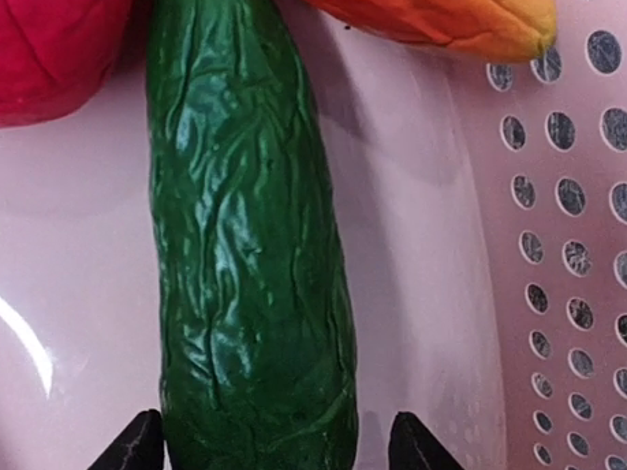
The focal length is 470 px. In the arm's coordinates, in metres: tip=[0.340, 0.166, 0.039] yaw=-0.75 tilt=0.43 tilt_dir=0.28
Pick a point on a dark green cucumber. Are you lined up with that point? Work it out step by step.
Dark green cucumber: at (258, 410)
Going straight down, the gripper lands at: (277, 436)
Error right in the picture ≈ -0.006 m
Error up in the picture ≈ 0.017 m
Picture right, in the arm's axes = (cos(yaw), sin(yaw)) = (cos(-0.75), sin(-0.75)) = (0.732, -0.682)
Picture up, in the arm's axes = (-sin(yaw), cos(yaw)) = (0.682, 0.732)
Move = error right × picture right + error up × picture up = -0.006 × (0.732, -0.682) + 0.017 × (0.682, 0.732) = (0.007, 0.017) m
Target = tip + move = (0.340, 0.166) + (0.007, 0.017) = (0.347, 0.183) m
Length of the move = √(0.007² + 0.017²) = 0.018 m
Lined up (within 0.02 m)? 0.018 < 0.02, so yes
